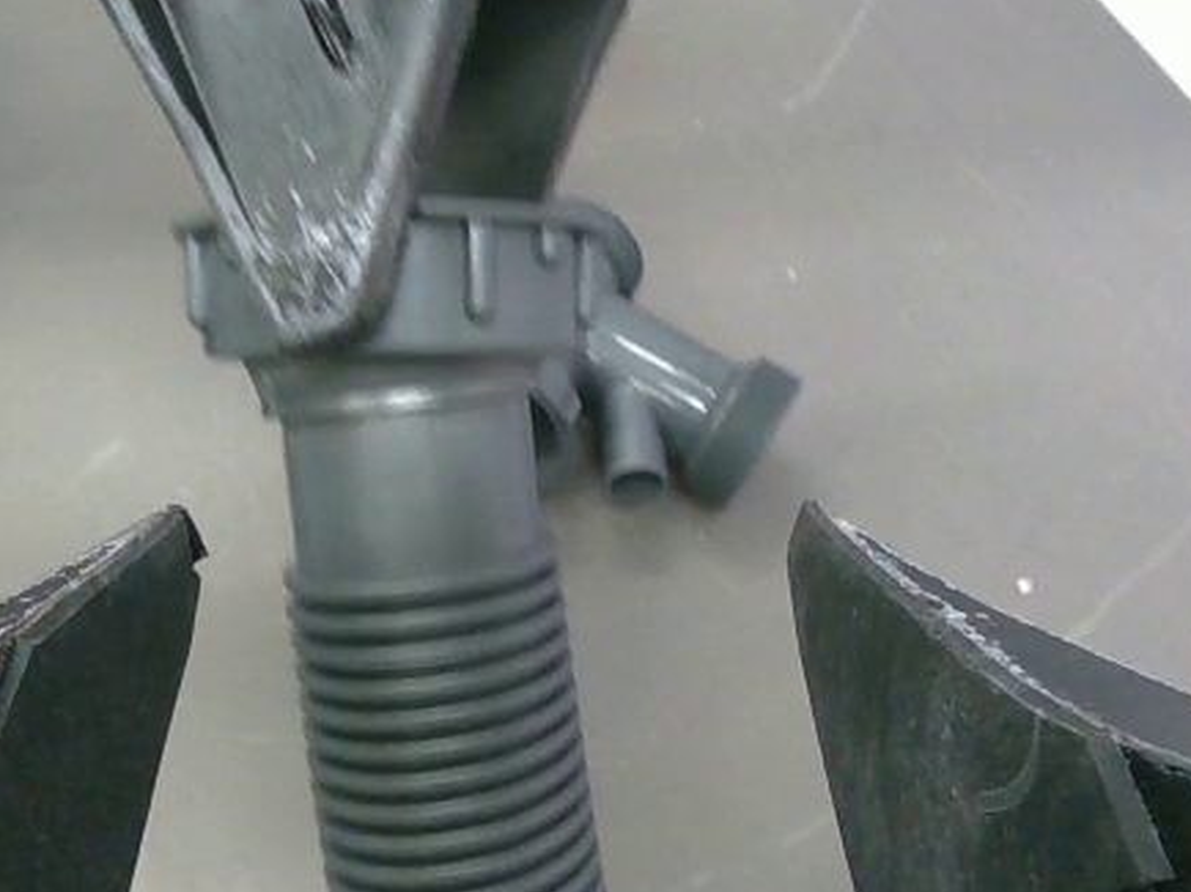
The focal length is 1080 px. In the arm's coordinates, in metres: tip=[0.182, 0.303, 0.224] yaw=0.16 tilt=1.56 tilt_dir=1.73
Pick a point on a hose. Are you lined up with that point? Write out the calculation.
Hose: pixel (456, 772)
Spot straight below the gripper: (495, 545)
Gap right in the image ≈ -0.002 m
Gap up in the image ≈ -0.025 m
Image right, in the arm's axes = (cos(yaw), sin(yaw)) = (cos(0.16), sin(0.16)) = (0.987, 0.159)
Image up, in the arm's axes = (-sin(yaw), cos(yaw)) = (-0.159, 0.987)
Move = gap right × image right + gap up × image up = -0.002 × (0.987, 0.159) + (-0.025) × (-0.159, 0.987) = (0.002, -0.025) m
Goal = tip + move = (0.182, 0.303) + (0.002, -0.025) = (0.184, 0.278) m
Length of the move = √(0.002² + (-0.025)²) = 0.025 m
Lined up (within 0.02 m)? 0.025 ≥ 0.02, so no
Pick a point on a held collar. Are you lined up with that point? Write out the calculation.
Held collar: pixel (443, 278)
Spot straight below the gripper: (495, 545)
Gap right in the image ≈ -0.012 m
Gap up in the image ≈ 0.025 m
Image right, in the arm's axes = (cos(yaw), sin(yaw)) = (cos(0.16), sin(0.16)) = (0.987, 0.159)
Image up, in the arm's axes = (-sin(yaw), cos(yaw)) = (-0.159, 0.987)
Move = gap right × image right + gap up × image up = -0.012 × (0.987, 0.159) + 0.025 × (-0.159, 0.987) = (-0.016, 0.023) m
Goal = tip + move = (0.182, 0.303) + (-0.016, 0.023) = (0.166, 0.326) m
Length of the move = √((-0.016)² + 0.023²) = 0.028 m
Lined up (within 0.02 m)? 0.028 ≥ 0.02, so no
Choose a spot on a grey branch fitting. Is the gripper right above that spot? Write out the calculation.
Grey branch fitting: pixel (676, 402)
Spot straight below the gripper: (495, 545)
Gap right in the image ≈ 0.091 m
Gap up in the image ≈ 0.164 m
Image right, in the arm's axes = (cos(yaw), sin(yaw)) = (cos(0.16), sin(0.16)) = (0.987, 0.159)
Image up, in the arm's axes = (-sin(yaw), cos(yaw)) = (-0.159, 0.987)
Move = gap right × image right + gap up × image up = 0.091 × (0.987, 0.159) + 0.164 × (-0.159, 0.987) = (0.064, 0.176) m
Goal = tip + move = (0.182, 0.303) + (0.064, 0.176) = (0.246, 0.479) m
Length of the move = √(0.064² + 0.176²) = 0.187 m
Lined up (within 0.02 m)? 0.187 ≥ 0.02, so no
